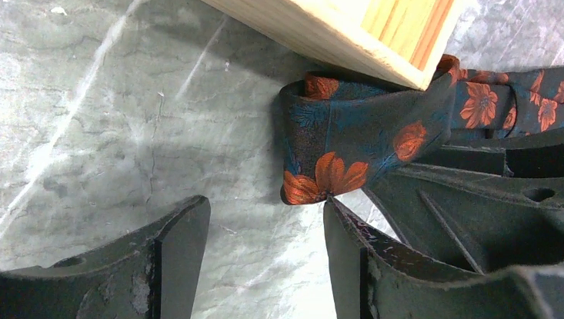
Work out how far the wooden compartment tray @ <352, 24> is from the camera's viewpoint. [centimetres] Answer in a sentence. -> The camera sees the wooden compartment tray @ <352, 24> at a depth of 10.5 centimetres.
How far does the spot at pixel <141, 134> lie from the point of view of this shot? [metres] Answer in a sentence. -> Along the camera's viewing axis, the spot at pixel <141, 134> is 0.128 metres out.
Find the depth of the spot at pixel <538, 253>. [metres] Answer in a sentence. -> The z-distance from the camera to the spot at pixel <538, 253> is 0.131 metres.
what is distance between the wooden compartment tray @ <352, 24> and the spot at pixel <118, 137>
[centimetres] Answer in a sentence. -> The spot at pixel <118, 137> lies at a distance from the wooden compartment tray @ <352, 24> of about 9.2 centimetres.
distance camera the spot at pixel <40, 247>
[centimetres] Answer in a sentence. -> In this image, the depth of the spot at pixel <40, 247> is roughly 12.1 centimetres.
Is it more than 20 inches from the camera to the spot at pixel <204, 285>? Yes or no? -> no
